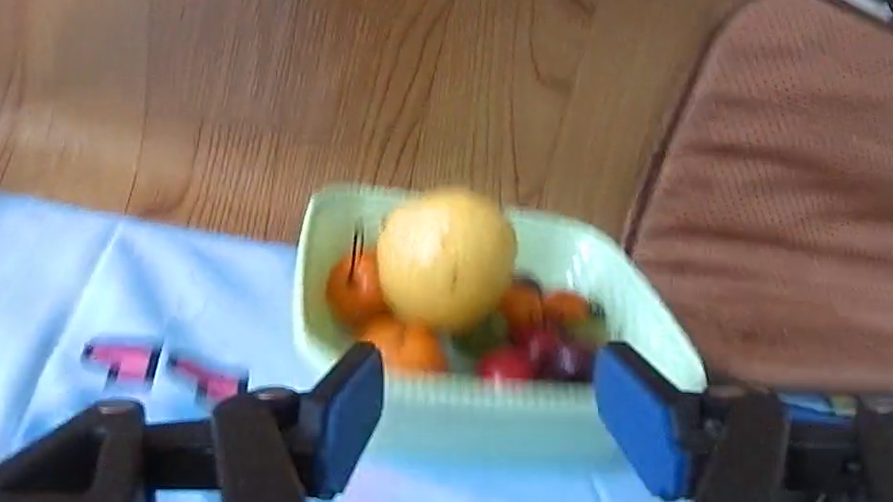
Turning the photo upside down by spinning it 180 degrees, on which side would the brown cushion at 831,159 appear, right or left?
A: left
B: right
A
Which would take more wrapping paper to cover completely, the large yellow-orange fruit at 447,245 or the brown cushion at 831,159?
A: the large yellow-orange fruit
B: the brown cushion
B
